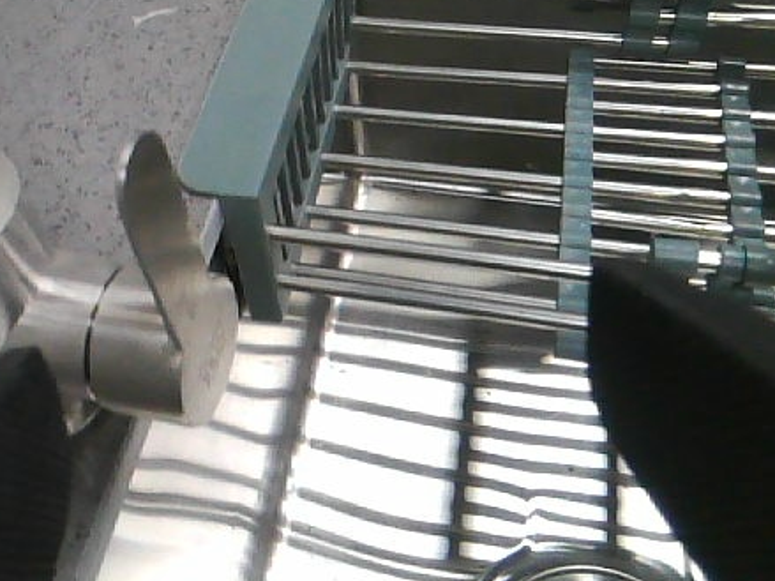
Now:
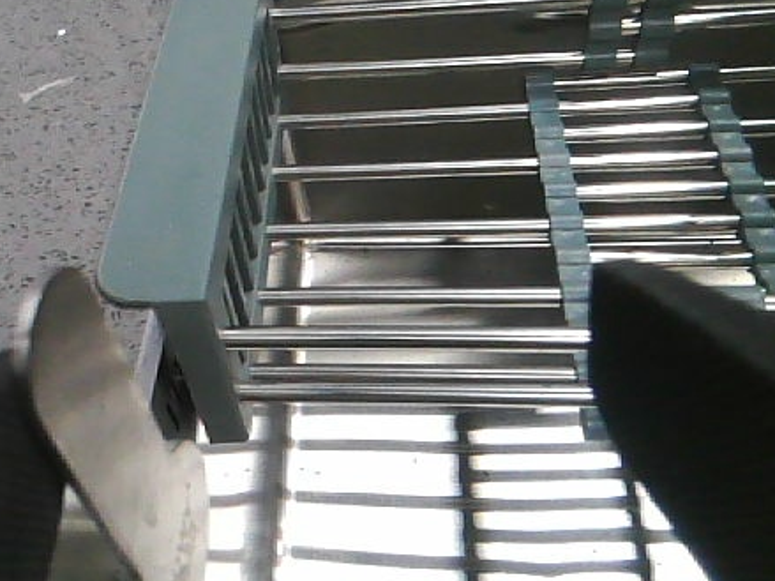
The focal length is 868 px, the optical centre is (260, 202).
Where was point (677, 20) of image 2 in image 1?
[710, 16]
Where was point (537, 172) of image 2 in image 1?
[562, 136]
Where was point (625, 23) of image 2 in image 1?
[663, 14]
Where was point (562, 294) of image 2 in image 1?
[560, 239]
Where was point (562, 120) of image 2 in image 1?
[593, 94]
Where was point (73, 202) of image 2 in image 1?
[165, 110]
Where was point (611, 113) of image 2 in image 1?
[638, 93]
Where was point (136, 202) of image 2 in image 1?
[214, 114]
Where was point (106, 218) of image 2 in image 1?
[189, 125]
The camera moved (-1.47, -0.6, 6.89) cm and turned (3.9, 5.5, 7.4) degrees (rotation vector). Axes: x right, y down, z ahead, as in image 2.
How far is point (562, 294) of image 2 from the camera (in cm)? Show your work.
Match in image 1: (560, 239)
Lens distortion: small
With the camera's turn undone = (560, 239) rotated by (-3.9, -5.5, -7.4) degrees = (476, 264)
Shift in x = 476 − 562 = -86 px
Pixels from centre = 476 − 260 = 216 px
Depth = (focal length × move right − pixels from centre × move ahead) / shift = (868 × (-1.47) − 216 × 6.89) / (-86) = (-1275.96 − 1488.24) / (-86) = -2764.2 / (-86) = 32.1 cm
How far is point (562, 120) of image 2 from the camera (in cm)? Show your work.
Match in image 1: (593, 94)
Lens distortion: small
With the camera's turn undone = (593, 94) rotated by (-3.9, -5.5, -7.4) degrees = (487, 121)
Shift in x = 487 − 562 = -75 px
Pixels from centre = 487 − 260 = 227 px
Depth = (focal length × move right − pixels from centre × move ahead) / shift = (868 × (-1.47) − 227 × 6.89) / (-75) = (-1275.96 − 1564.03) / (-75) = -2839.99 / (-75) = 37.9 cm
